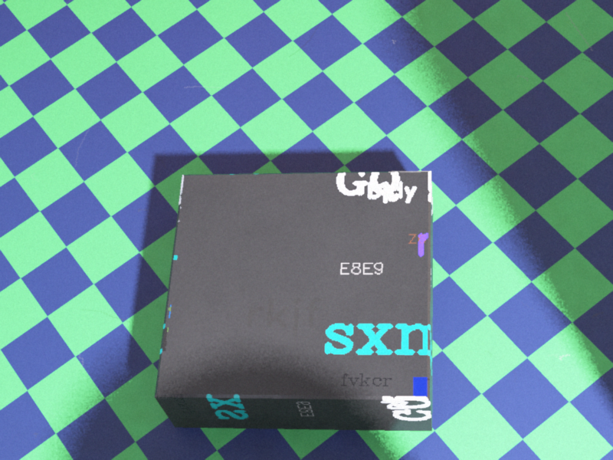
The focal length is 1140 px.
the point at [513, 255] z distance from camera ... 0.379 m
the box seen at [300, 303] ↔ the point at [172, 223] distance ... 0.074 m
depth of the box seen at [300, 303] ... 0.348 m
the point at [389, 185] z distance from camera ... 0.364 m
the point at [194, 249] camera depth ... 0.361 m
